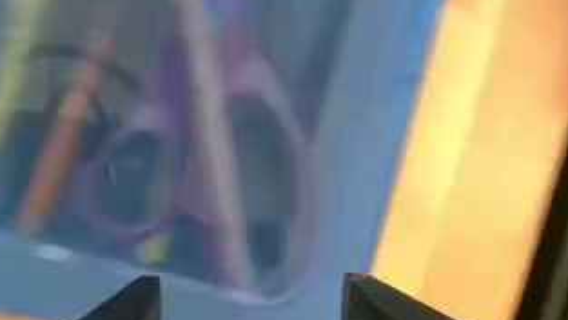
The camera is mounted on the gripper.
Operator: Straight-line distance, the purple scissors at column 218, row 139 to the orange pencil at column 69, row 139?
Robot: 50 mm
Operator: the camera and the purple scissors at column 218, row 139 less than 400 mm apart? Write 1 for yes and 0 for no.
Robot: 1
Operator: How far off is the orange pencil at column 69, row 139 from whoever took this picture?
Robot: 182 mm
Operator: Would you say the yellow pencil at column 15, row 66 sits under 78 mm away from the camera? Write 1 for yes and 0 for no.
Robot: 0
